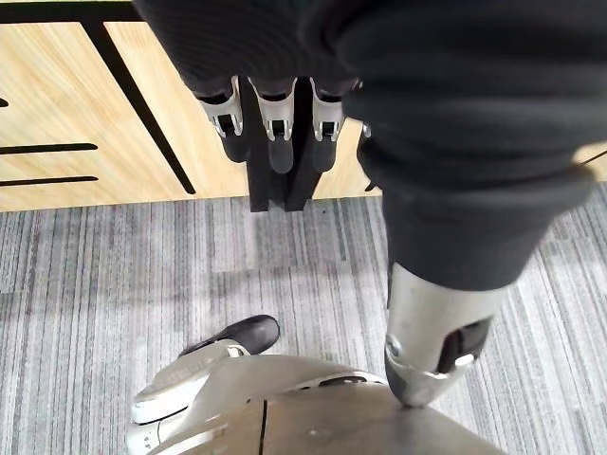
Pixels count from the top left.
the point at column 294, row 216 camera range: 0.77 meters.
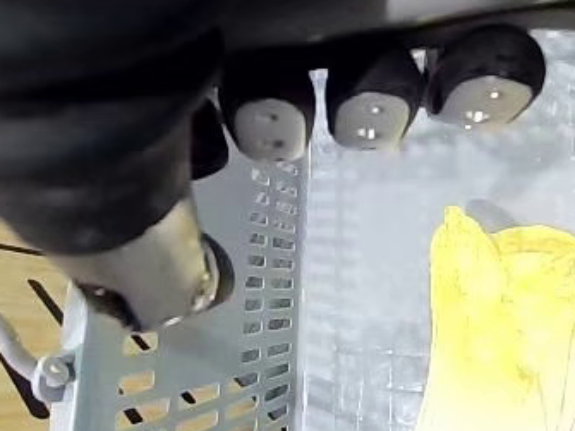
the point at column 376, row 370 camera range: 0.33 meters.
